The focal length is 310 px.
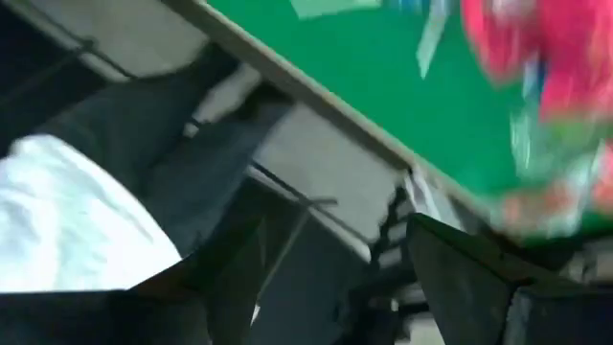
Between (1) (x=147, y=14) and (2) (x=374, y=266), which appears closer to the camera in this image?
(2) (x=374, y=266)

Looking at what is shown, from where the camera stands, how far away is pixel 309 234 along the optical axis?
167.1cm

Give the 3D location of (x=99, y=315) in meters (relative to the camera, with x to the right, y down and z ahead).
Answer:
(-0.024, 0.016, 0.035)

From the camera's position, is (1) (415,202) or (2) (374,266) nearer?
(1) (415,202)

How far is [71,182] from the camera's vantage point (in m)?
0.557

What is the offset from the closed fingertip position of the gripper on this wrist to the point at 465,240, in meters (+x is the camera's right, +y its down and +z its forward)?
(0.030, -0.001, -0.027)

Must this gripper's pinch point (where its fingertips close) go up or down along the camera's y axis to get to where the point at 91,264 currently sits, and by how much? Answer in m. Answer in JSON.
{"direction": "down", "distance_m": 0.136}

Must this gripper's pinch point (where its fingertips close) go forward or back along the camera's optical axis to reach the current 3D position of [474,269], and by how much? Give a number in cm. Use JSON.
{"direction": "back", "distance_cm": 4.0}

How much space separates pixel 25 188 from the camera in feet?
1.728

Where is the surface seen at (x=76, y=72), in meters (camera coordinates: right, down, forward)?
(-1.026, -0.441, 1.333)

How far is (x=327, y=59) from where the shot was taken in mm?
205

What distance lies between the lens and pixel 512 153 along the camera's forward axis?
0.194 meters

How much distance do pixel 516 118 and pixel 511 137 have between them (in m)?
0.014

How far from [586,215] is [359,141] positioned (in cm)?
15.5

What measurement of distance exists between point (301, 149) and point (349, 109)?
1.216m

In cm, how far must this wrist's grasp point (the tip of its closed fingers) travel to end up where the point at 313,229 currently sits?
160.6

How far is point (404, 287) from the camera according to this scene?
14.51 inches

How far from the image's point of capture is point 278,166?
1.629 meters

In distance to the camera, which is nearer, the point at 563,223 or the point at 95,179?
the point at 563,223

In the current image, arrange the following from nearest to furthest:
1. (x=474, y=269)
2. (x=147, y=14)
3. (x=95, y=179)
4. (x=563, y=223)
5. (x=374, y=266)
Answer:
(x=474, y=269) < (x=563, y=223) < (x=374, y=266) < (x=95, y=179) < (x=147, y=14)

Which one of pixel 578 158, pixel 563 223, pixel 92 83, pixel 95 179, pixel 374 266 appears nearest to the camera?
pixel 578 158

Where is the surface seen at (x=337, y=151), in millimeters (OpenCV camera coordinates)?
(113, -95, 1353)

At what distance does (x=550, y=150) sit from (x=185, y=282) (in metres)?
0.210

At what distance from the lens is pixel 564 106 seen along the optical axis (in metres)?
0.148

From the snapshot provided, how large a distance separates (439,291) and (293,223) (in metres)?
1.580

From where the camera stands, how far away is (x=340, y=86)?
216 mm

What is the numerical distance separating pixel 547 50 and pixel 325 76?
12.4 centimetres
